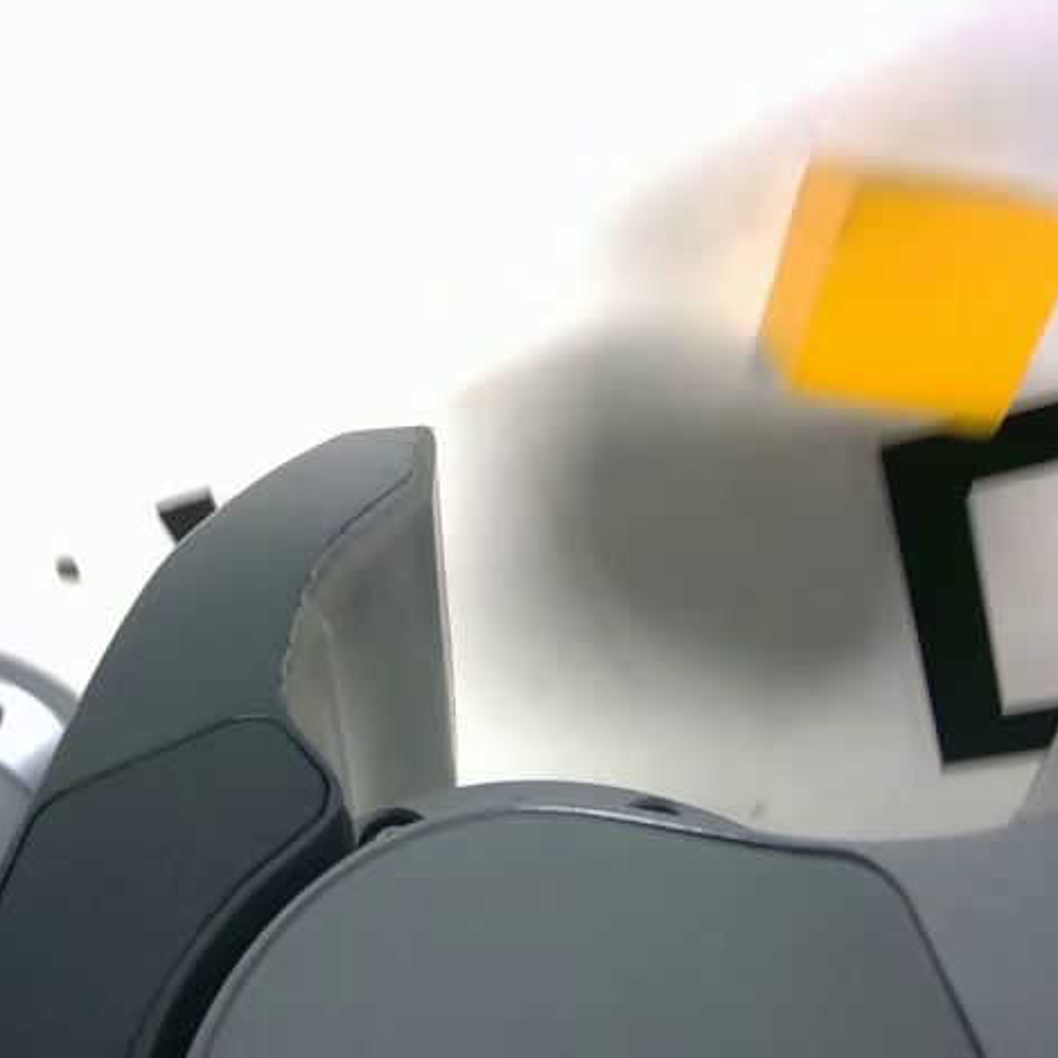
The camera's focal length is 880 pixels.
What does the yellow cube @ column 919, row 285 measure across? 0.050 m
